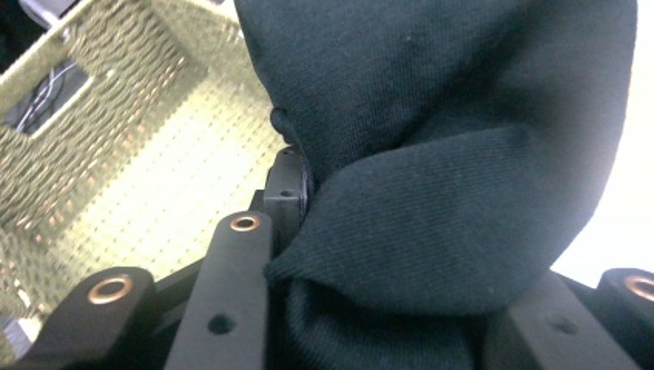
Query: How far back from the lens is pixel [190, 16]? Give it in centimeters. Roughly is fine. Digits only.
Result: 28
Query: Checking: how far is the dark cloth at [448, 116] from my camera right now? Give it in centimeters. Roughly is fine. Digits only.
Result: 8
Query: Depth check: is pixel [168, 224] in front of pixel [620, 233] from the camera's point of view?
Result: No.
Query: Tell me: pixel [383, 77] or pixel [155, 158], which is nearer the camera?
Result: pixel [383, 77]
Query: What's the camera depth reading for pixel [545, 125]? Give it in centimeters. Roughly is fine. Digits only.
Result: 7
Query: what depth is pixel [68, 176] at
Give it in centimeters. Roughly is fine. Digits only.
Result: 34
